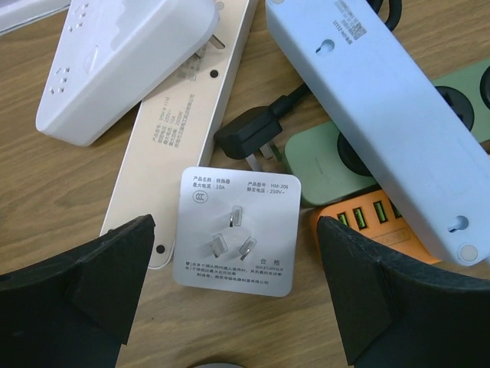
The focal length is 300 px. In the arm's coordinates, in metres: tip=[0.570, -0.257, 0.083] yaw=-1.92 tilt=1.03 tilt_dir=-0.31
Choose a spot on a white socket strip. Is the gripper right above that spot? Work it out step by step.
White socket strip: pixel (179, 118)
Going straight down, the gripper lands at: (235, 220)
Error right in the picture ≈ -0.036 m
Error up in the picture ≈ 0.064 m
Picture right, in the arm's axes = (cos(yaw), sin(yaw)) = (cos(-1.92), sin(-1.92)) = (-0.342, -0.940)
Picture up, in the arm's axes = (-sin(yaw), cos(yaw)) = (0.940, -0.342)
Move = error right · picture right + error up · picture up = -0.036 · (-0.342, -0.940) + 0.064 · (0.940, -0.342) = (0.072, 0.012) m
New position = tip + move = (0.570, -0.257) + (0.072, 0.012) = (0.642, -0.245) m
Distance to move = √(0.072² + 0.012²) = 0.073 m
Lined up (within 0.02 m)? 0.073 ≥ 0.02, so no
